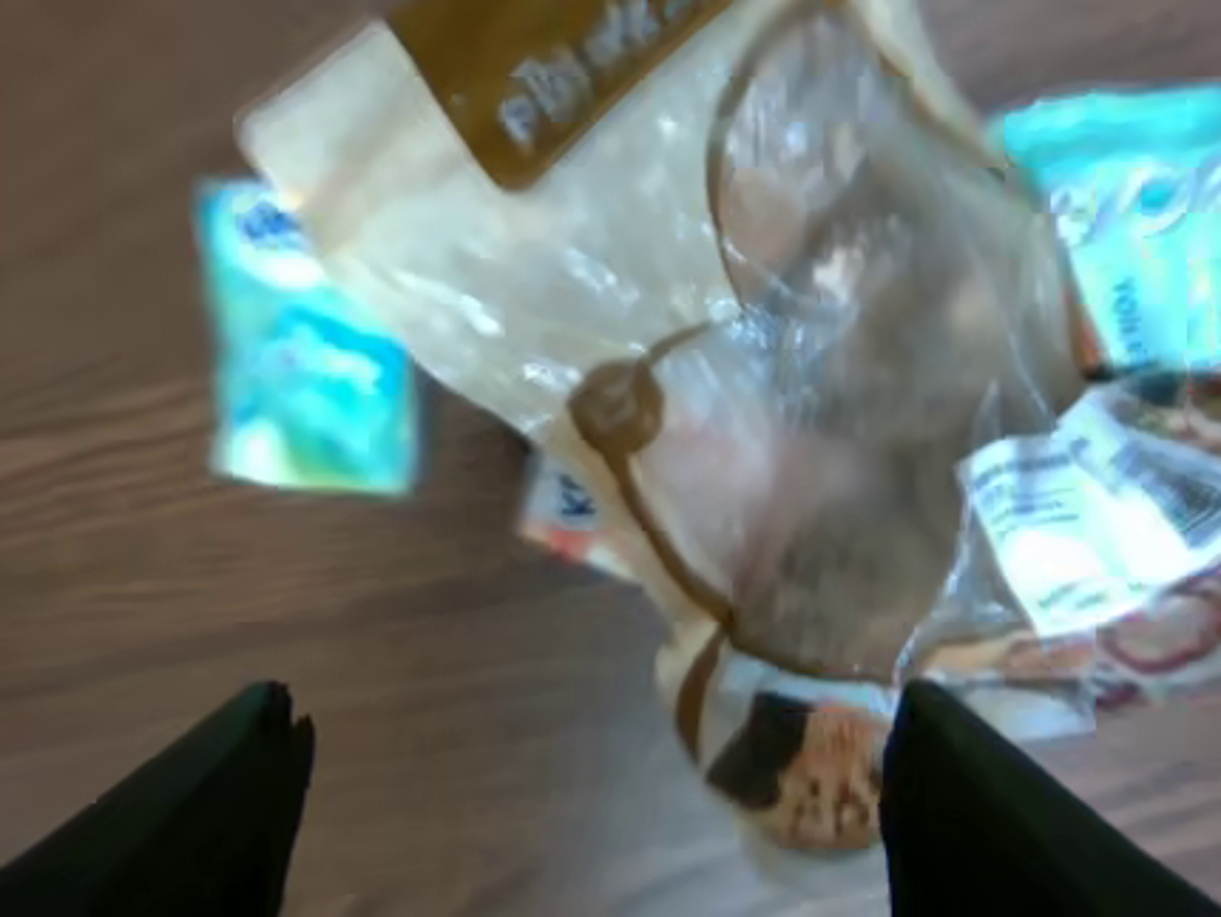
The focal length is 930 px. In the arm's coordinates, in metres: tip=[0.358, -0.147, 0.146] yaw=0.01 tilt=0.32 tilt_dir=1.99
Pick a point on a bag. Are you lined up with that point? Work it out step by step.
Bag: at (782, 381)
Where the gripper would land: (619, 471)
Error right in the picture ≈ 0.035 m
Error up in the picture ≈ 0.023 m
Picture right, in the arm's axes = (cos(yaw), sin(yaw)) = (cos(0.01), sin(0.01)) = (1.000, 0.010)
Picture up, in the arm's axes = (-sin(yaw), cos(yaw)) = (-0.010, 1.000)
Move = error right × picture right + error up × picture up = 0.035 × (1.000, 0.010) + 0.023 × (-0.010, 1.000) = (0.035, 0.023) m
Target = tip + move = (0.358, -0.147) + (0.035, 0.023) = (0.393, -0.124) m
Distance to move = √(0.035² + 0.023²) = 0.042 m
Lined up (within 0.02 m)? 0.042 ≥ 0.02, so no
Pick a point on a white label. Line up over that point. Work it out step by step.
White label: at (1105, 509)
Where the gripper would land: (619, 471)
Error right in the picture ≈ 0.090 m
Error up in the picture ≈ 0.004 m
Picture right, in the arm's axes = (cos(yaw), sin(yaw)) = (cos(0.01), sin(0.01)) = (1.000, 0.010)
Picture up, in the arm's axes = (-sin(yaw), cos(yaw)) = (-0.010, 1.000)
Move = error right × picture right + error up × picture up = 0.090 × (1.000, 0.010) + 0.004 × (-0.010, 1.000) = (0.090, 0.005) m
Target = tip + move = (0.358, -0.147) + (0.090, 0.005) = (0.448, -0.142) m
Distance to move = √(0.090² + 0.005²) = 0.090 m
Lined up already (within 0.02 m)? 0.090 ≥ 0.02, so no
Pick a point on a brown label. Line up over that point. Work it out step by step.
Brown label: at (566, 38)
Where the gripper would land: (619, 471)
Error right in the picture ≈ -0.013 m
Error up in the picture ≈ 0.095 m
Picture right, in the arm's axes = (cos(yaw), sin(yaw)) = (cos(0.01), sin(0.01)) = (1.000, 0.010)
Picture up, in the arm's axes = (-sin(yaw), cos(yaw)) = (-0.010, 1.000)
Move = error right × picture right + error up × picture up = -0.013 × (1.000, 0.010) + 0.095 × (-0.010, 1.000) = (-0.014, 0.095) m
Target = tip + move = (0.358, -0.147) + (-0.014, 0.095) = (0.344, -0.052) m
Distance to move = √((-0.014)² + 0.095²) = 0.096 m
Lined up already (within 0.02 m)? 0.096 ≥ 0.02, so no
